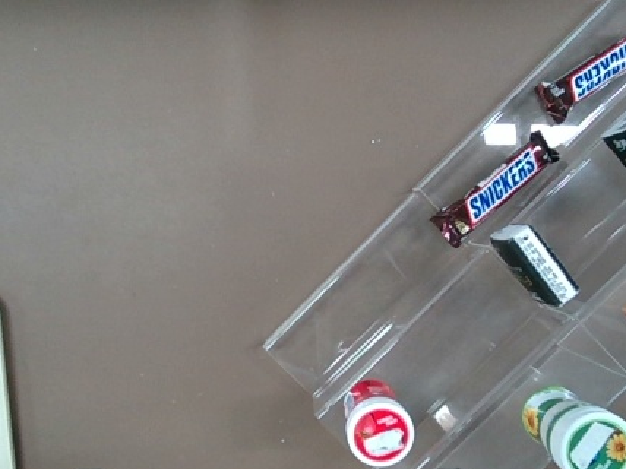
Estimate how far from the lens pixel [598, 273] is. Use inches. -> 23.5 inches
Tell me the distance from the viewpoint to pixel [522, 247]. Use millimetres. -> 453 millimetres
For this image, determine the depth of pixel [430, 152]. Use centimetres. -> 62.0 centimetres
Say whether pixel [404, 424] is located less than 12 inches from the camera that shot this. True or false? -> false
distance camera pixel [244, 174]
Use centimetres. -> 61.5 centimetres
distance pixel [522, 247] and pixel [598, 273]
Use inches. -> 7.7 inches
